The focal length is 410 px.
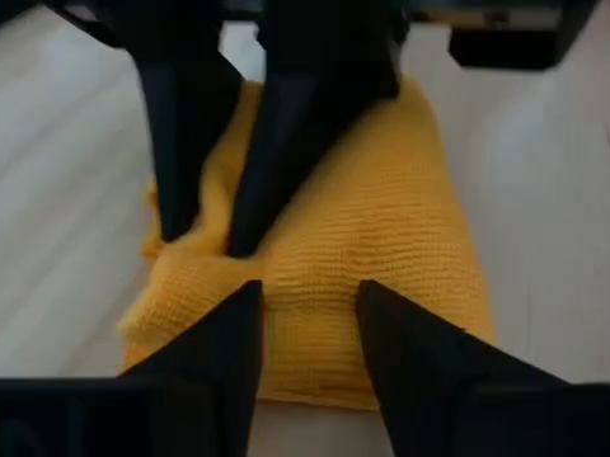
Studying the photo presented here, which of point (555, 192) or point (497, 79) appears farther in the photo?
point (497, 79)

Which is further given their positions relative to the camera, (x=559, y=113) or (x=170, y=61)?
(x=559, y=113)

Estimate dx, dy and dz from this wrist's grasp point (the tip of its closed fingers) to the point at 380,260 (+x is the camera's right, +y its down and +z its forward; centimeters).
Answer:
(1.6, -1.1, 0.1)

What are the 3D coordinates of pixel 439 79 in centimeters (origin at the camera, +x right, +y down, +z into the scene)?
(6.9, -7.7, 21.6)

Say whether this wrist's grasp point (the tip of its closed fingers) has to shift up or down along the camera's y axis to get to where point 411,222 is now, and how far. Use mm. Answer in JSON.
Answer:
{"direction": "up", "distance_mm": 22}

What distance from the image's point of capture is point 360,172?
0.127 metres

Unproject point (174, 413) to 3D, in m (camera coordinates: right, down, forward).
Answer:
(-0.013, 0.018, 0.040)

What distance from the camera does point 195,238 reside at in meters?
0.123

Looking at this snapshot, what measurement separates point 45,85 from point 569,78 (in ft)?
0.918

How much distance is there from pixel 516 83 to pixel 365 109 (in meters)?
0.113

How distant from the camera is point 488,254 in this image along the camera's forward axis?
142mm

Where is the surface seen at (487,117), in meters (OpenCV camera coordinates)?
(0.083, -0.051, 0.193)

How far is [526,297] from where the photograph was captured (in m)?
0.131

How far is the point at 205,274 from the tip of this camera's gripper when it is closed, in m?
0.032

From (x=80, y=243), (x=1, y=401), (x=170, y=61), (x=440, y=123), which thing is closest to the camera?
(x=1, y=401)

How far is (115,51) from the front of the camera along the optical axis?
0.812ft

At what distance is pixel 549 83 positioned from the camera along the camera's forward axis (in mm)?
211

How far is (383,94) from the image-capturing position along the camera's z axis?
0.466 ft

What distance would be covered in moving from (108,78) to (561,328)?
242 mm

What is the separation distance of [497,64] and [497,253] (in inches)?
2.43

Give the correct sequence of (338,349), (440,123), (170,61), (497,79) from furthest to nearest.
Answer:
(497,79) → (440,123) → (170,61) → (338,349)

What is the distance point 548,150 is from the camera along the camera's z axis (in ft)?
0.580

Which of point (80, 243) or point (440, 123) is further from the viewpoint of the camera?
point (440, 123)

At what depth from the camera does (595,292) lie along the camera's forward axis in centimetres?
13.2

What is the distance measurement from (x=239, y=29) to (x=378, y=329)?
232 mm

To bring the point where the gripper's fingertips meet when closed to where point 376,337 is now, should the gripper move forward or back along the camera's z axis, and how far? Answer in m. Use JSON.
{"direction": "back", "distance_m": 0.019}

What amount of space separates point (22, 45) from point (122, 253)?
8.21 inches
